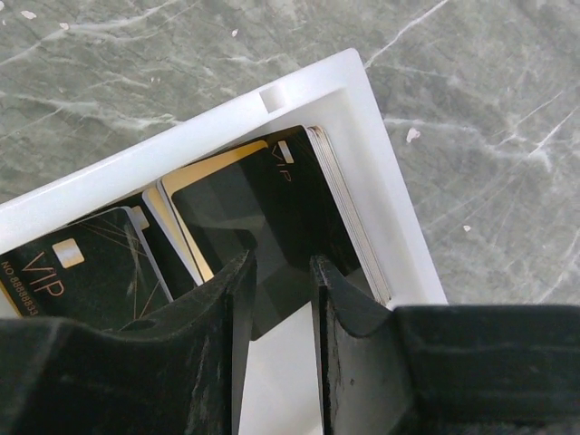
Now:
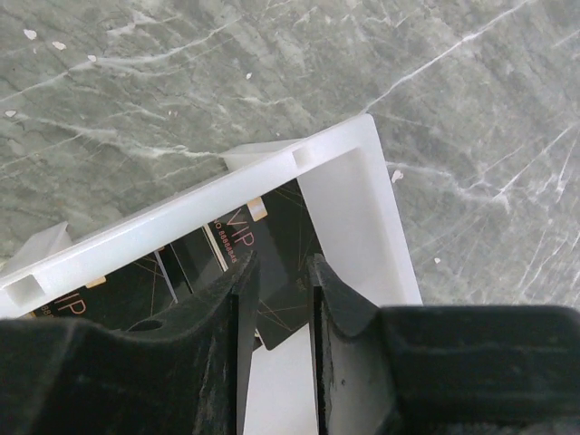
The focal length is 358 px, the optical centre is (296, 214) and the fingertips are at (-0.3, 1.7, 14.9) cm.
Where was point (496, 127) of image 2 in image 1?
[527, 72]
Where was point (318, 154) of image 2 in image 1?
[293, 96]
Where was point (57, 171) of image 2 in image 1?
[40, 149]
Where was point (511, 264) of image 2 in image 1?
[556, 229]
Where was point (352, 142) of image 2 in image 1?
[333, 82]
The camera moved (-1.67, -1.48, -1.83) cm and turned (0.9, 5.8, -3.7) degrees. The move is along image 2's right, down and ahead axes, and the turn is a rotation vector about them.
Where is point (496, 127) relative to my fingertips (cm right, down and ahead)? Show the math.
Match in image 1: (527, 72)
Lens distortion: small
Without the rotation = (527, 72) rotated by (-0.9, -5.8, 3.7) degrees = (485, 100)
Disparity in y = 100 - 127 = -27 px
Pixels from centre = 100 - 214 = -114 px
Depth = (focal length * move down - pixels from centre * move ahead) / disparity = (358 * (-1.48) - (-114) * (-1.83)) / (-27) = (-529.84 - 208.62) / (-27) = -738.46 / (-27) = 27.4 cm
Right of the camera ≈ 15.5 cm
Down from the camera ≈ -6.8 cm
Offset = (right, down, depth) - fingertips = (15.5, -6.8, 27.4) - (-0.3, 1.7, 14.9) = (15.8, -8.5, 12.5) cm
Would closing now pinch that exact spot? no
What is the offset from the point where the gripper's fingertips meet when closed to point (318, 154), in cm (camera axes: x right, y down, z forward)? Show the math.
Match in image 1: (293, 96)
Lens distortion: small
Without the rotation = (293, 96) rotated by (-0.9, -5.8, 3.7) degrees = (264, 101)
Disparity in x = 264 - 318 = -54 px
Pixels from centre = 264 - 296 = -32 px
Depth = (focal length * move right - pixels from centre * move ahead) / disparity = (358 * (-1.67) - (-32) * (-1.83)) / (-54) = (-597.86 - 58.56) / (-54) = -656.42 / (-54) = 12.2 cm
Right of the camera = (x - centre x) * depth / focal length = (318 - 296) * 12.2 / 358 = 0.7 cm
Down from the camera = (y - centre y) * depth / focal length = (154 - 214) * 12.2 / 358 = -2.0 cm
Offset = (right, down, depth) - fingertips = (0.7, -2.0, 12.2) - (-0.3, 1.7, 14.9) = (1.0, -3.7, -2.7) cm
Would closing now pinch that exact spot? no
